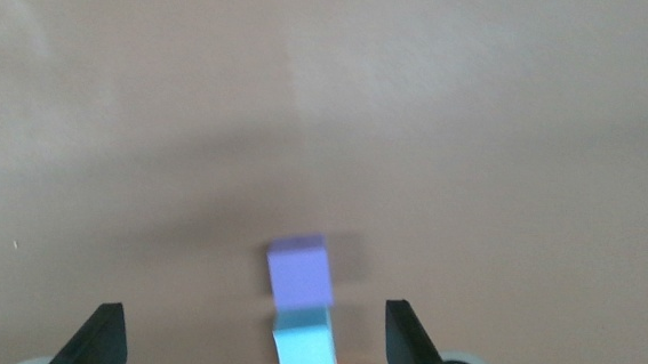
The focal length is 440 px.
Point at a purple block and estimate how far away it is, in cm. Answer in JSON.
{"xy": [298, 271], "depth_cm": 46.1}
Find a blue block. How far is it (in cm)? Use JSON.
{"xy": [305, 355], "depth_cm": 47.0}
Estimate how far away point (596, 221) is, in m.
0.491
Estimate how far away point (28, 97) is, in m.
0.520
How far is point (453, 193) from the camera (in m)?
0.499
